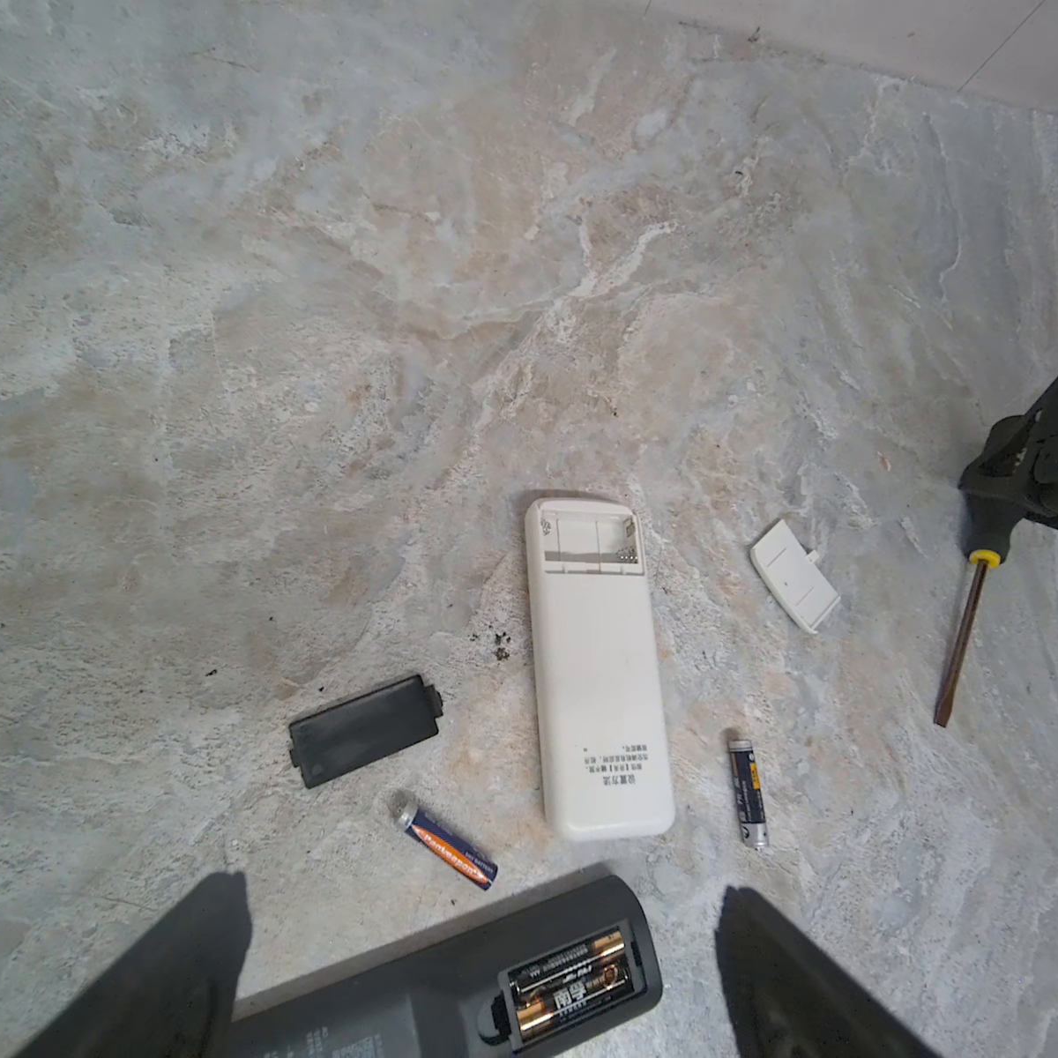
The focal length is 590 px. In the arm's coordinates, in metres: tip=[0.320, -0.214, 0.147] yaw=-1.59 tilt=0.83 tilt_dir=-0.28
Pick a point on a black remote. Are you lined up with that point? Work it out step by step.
Black remote: at (398, 998)
Spot straight below the gripper: (373, 832)
Offset right in the picture: about 0.010 m
Offset up in the picture: about -0.048 m
Picture right, in the arm's axes = (cos(yaw), sin(yaw)) = (cos(-1.59), sin(-1.59)) = (-0.019, -1.000)
Picture up, in the arm's axes = (-sin(yaw), cos(yaw)) = (1.000, -0.019)
Move = offset right * picture right + offset up * picture up = 0.010 * (-0.019, -1.000) + (-0.048) * (1.000, -0.019) = (-0.048, -0.009) m
New position = tip + move = (0.320, -0.214) + (-0.048, -0.009) = (0.272, -0.223) m
Length of the move = sqrt((-0.048)^2 + (-0.009)^2) = 0.049 m
Lined up (within 0.02 m)? 0.049 >= 0.02, so no
